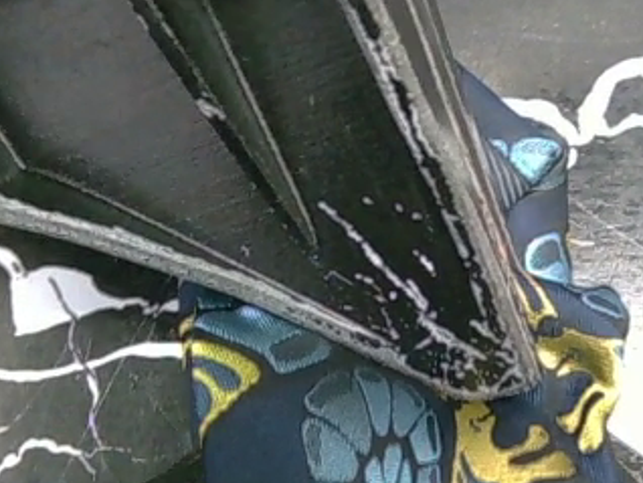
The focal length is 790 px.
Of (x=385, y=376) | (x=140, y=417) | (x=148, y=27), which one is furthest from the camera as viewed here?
(x=140, y=417)

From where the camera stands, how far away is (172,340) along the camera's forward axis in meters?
0.164

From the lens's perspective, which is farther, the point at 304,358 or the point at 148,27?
the point at 304,358

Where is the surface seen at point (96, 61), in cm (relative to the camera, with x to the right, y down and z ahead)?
(-2.5, -2.0, 9.8)

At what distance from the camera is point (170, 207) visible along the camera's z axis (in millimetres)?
105

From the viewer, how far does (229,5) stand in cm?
9.2

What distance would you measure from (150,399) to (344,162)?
8.5 cm

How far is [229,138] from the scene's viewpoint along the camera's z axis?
9.5 cm

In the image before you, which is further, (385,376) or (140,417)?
(140,417)

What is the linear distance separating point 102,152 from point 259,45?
0.025 metres

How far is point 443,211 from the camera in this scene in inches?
3.77

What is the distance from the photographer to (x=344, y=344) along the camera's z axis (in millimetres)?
111

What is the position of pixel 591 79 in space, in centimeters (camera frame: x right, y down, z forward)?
(5.8, -3.5, 16.9)

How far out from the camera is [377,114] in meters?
0.093

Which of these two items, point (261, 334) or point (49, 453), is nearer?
point (261, 334)

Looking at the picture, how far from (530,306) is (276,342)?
0.037 m

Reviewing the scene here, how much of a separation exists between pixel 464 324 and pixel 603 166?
0.079 m

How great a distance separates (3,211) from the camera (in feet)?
0.341

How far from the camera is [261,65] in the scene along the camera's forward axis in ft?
0.308

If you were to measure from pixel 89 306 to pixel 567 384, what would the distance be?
4.00 inches

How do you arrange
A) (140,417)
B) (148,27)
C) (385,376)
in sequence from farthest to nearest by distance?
(140,417) → (385,376) → (148,27)

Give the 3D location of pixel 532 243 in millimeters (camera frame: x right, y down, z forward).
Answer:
(33, 0, 121)
